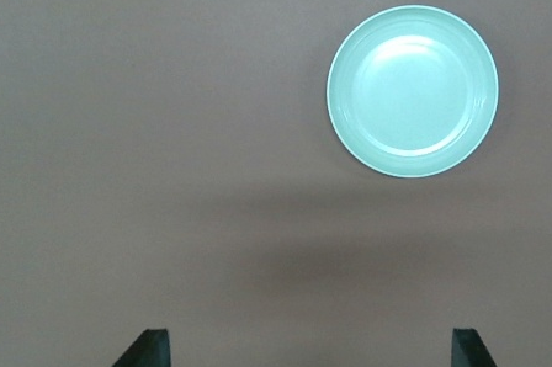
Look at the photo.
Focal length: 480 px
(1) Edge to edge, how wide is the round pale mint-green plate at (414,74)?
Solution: 196mm.
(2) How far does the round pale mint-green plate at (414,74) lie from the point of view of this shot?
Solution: 565mm.
